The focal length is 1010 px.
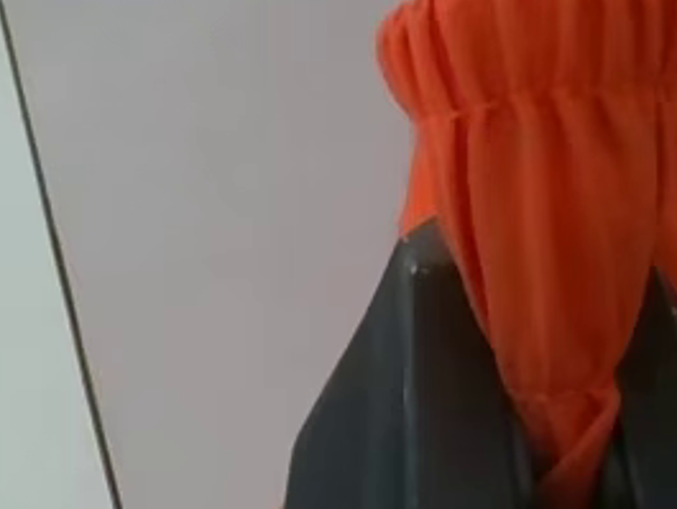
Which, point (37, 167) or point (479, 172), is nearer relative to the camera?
point (479, 172)

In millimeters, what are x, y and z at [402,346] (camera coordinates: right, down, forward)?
(4, 6, 68)

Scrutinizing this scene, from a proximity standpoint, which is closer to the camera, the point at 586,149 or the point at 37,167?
the point at 586,149

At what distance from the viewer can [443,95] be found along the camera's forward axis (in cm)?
6.3

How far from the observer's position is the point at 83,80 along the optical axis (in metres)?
0.34

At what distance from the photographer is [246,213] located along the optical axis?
29.6 cm

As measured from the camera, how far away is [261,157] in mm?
297

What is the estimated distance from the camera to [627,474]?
62 millimetres

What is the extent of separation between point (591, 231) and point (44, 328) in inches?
11.19

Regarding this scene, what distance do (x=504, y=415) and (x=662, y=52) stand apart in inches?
0.98

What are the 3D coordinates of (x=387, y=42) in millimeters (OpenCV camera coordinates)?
(3, -14, 65)

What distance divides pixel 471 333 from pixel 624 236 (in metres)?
0.01

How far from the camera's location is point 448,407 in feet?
0.21

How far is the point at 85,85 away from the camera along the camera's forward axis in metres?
0.34

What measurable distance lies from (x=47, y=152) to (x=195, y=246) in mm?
73

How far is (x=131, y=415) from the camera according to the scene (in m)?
0.30

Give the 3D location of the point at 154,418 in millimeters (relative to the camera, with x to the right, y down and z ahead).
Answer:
(-53, 47, 298)

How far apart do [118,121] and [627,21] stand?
282mm

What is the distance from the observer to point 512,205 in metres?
0.06

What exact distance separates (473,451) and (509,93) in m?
0.02
